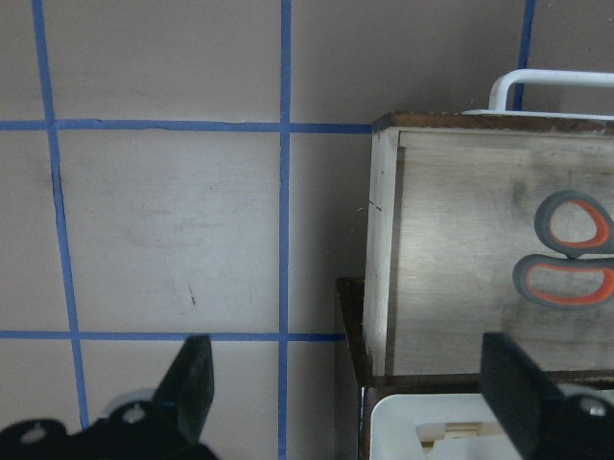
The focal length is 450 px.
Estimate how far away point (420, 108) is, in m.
0.461
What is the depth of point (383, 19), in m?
0.441
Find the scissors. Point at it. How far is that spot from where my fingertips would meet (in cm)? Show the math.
Where the fingertips would meet: at (347, 337), depth ≈ 15.9 cm
Scissors: at (566, 264), depth ≈ 37.2 cm
Ahead = object depth − fingertip depth = 37.2 − 15.9 = 21.3 cm
Right of the fingertips ≈ 19.7 cm
Down from the fingertips ≈ -0.9 cm
Distance = √(ahead² + right² + down²) = √(21.3² + 19.7² + (-0.9)²) = 29.0 cm
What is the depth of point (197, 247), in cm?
49.0
